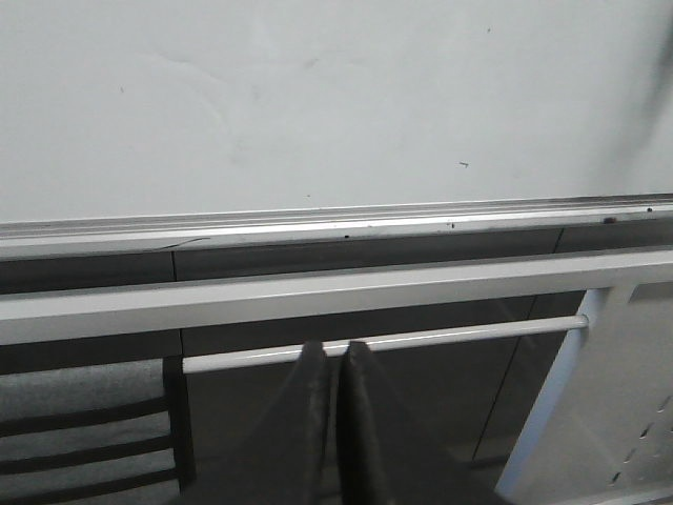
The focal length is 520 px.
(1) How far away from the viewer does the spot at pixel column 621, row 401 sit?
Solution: 48.5 cm
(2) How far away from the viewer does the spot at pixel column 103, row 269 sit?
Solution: 27.5 cm
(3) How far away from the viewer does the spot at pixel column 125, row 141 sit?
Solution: 23.3 cm
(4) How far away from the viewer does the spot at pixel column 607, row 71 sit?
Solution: 26.7 cm
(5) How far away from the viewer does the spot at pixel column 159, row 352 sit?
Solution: 31.5 cm
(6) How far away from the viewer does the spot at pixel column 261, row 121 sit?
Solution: 24.1 cm
